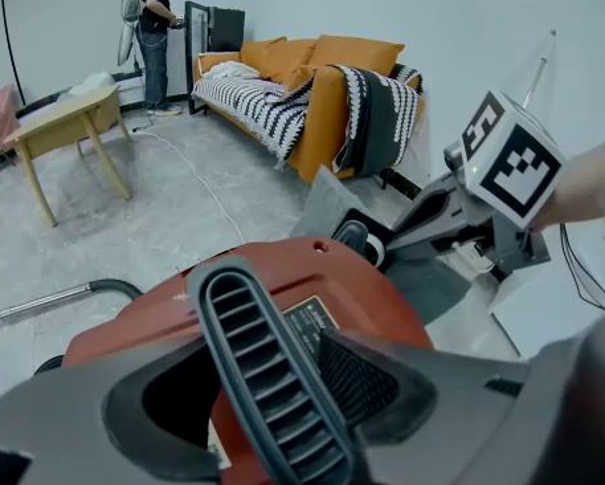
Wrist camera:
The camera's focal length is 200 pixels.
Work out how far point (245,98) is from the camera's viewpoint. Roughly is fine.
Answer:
I'd estimate 83 cm.
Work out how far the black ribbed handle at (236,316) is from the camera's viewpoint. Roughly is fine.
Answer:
I'd estimate 8 cm.
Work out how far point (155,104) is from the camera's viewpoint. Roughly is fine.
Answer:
I'd estimate 145 cm.
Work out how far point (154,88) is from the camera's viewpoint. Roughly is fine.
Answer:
I'd estimate 134 cm.
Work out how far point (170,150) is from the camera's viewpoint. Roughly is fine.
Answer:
I'd estimate 106 cm.
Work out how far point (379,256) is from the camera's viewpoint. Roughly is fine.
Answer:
I'd estimate 24 cm.
